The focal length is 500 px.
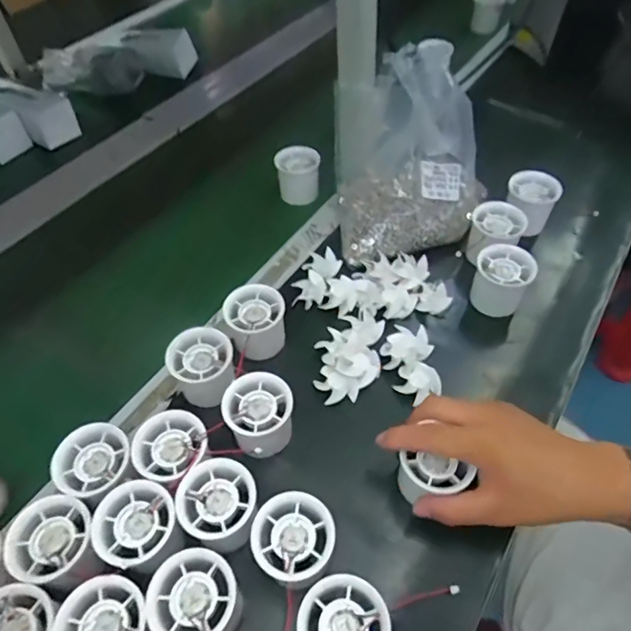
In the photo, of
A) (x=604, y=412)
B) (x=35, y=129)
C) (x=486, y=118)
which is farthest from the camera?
(x=604, y=412)

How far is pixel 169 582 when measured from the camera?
1.081 feet

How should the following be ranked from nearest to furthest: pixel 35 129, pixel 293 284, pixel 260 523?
pixel 260 523
pixel 293 284
pixel 35 129

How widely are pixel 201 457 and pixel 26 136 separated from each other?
630 mm

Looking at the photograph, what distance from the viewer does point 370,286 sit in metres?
0.508

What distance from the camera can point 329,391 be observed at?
1.500 ft

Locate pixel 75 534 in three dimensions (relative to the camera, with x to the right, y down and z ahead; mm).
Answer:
(-170, 155, 352)

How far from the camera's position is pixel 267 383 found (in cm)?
41.8

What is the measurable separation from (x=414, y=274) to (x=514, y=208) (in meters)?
0.133

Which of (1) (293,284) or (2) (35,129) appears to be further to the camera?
(2) (35,129)

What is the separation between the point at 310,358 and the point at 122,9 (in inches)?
71.56

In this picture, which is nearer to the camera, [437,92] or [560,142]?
[437,92]

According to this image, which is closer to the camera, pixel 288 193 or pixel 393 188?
pixel 393 188

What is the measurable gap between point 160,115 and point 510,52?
61.4 centimetres

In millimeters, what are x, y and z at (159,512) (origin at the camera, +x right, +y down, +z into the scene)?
(-113, 143, 359)

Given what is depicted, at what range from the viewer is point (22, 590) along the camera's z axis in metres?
0.328

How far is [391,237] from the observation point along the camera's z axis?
1.808ft

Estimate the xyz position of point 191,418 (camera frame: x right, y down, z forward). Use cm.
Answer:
(-10.0, 8.3, 39.9)

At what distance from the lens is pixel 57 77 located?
84.9 cm

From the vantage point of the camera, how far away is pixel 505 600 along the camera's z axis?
1.809 ft

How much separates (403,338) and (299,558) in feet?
0.728

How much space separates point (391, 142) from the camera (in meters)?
0.561

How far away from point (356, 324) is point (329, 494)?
0.168 meters
